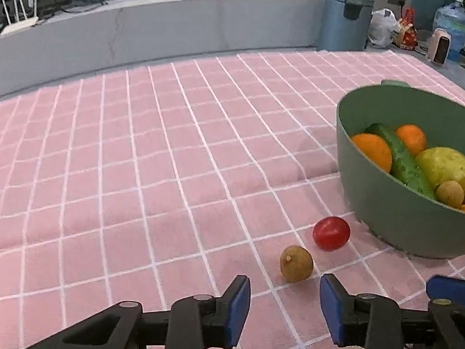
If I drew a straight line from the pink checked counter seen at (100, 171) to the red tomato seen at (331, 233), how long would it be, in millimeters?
I'd say 232 millimeters.

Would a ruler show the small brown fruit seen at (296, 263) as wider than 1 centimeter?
yes

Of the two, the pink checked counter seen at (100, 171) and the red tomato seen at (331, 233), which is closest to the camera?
I'd say the red tomato.

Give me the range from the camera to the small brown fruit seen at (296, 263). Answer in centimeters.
About 23 centimeters.

